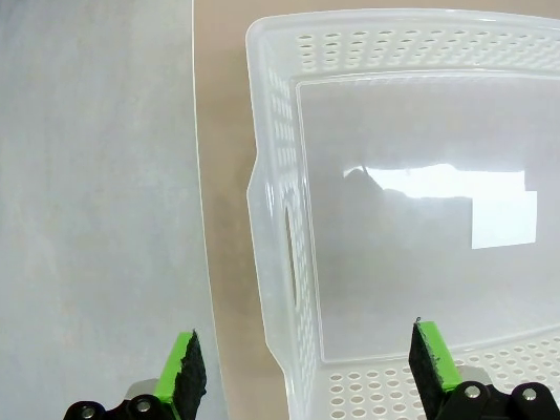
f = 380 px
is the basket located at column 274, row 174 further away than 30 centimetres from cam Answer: no
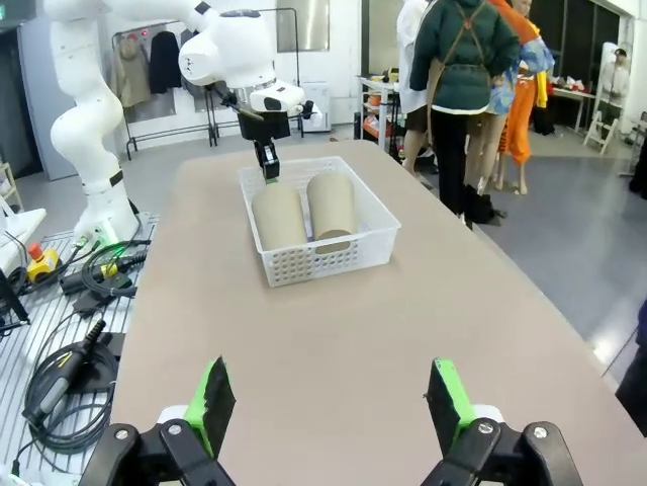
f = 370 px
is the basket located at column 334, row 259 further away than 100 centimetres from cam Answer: no
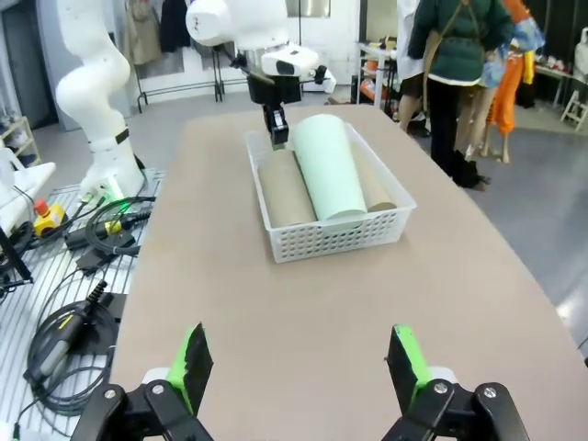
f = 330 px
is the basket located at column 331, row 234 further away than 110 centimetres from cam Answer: no
